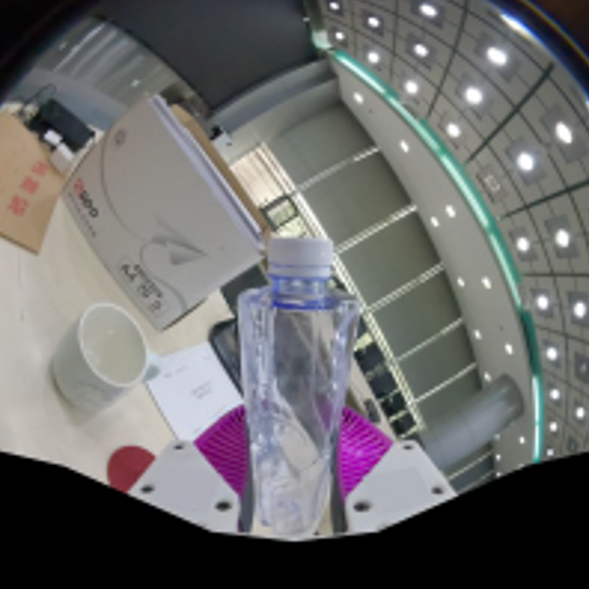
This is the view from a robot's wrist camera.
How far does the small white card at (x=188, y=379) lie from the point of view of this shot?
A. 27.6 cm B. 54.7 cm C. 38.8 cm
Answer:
C. 38.8 cm
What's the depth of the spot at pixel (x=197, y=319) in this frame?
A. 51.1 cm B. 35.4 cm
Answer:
A. 51.1 cm
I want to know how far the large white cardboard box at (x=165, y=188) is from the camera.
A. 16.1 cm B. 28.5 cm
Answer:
B. 28.5 cm
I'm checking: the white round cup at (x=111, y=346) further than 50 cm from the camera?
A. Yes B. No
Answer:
B. No
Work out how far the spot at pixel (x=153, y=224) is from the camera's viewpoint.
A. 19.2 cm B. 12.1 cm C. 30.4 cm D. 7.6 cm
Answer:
C. 30.4 cm
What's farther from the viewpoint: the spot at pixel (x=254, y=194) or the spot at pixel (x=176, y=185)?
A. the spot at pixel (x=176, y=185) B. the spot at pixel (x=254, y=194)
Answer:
B. the spot at pixel (x=254, y=194)
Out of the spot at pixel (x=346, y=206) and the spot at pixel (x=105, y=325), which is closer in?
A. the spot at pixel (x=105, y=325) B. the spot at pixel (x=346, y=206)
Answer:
A. the spot at pixel (x=105, y=325)
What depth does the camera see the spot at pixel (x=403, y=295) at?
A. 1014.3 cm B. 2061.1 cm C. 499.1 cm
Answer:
C. 499.1 cm
